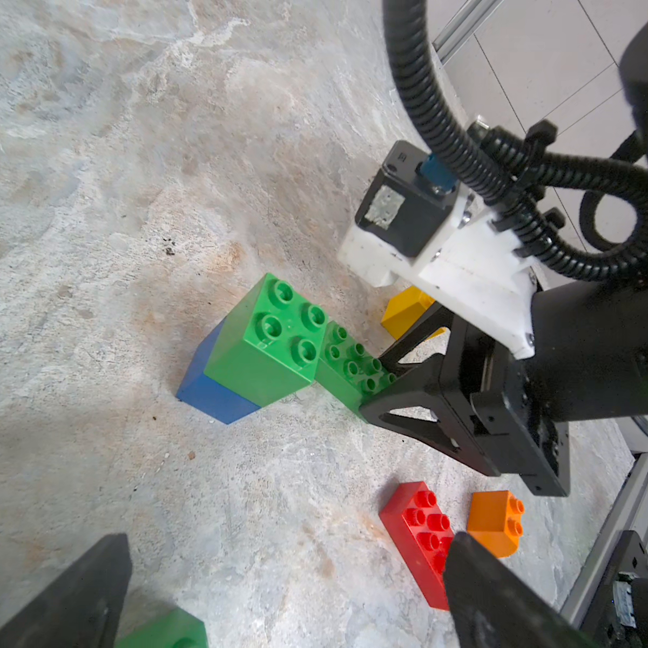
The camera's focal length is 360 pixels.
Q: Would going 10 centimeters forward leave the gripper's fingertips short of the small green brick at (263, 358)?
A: Nope
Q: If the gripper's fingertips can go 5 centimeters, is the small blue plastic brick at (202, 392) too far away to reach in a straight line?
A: Yep
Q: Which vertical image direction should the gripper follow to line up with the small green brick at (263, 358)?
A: Up
